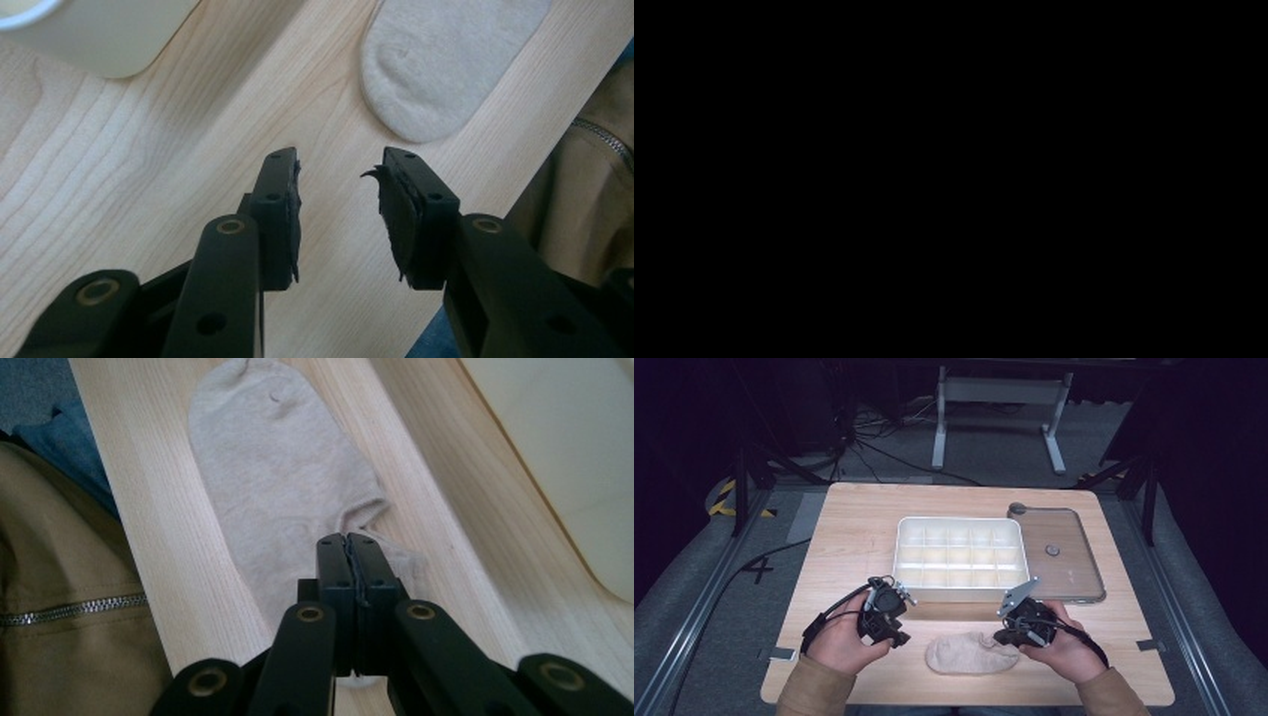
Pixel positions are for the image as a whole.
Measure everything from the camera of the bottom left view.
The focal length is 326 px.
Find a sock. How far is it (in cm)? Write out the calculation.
Pixel: (276, 479)
Opposite edges: (220, 525), (366, 458)
Size in pixels = √((366 − 220)² + (525 − 458)²) = 161 px
Real size ≈ 8.9 cm
Distance = focal length × real size ÷ size in pixels = 326 × 8.9 ÷ 161 = 18.0 cm
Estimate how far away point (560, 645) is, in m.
0.156
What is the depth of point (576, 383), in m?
0.116
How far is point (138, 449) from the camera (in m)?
0.192
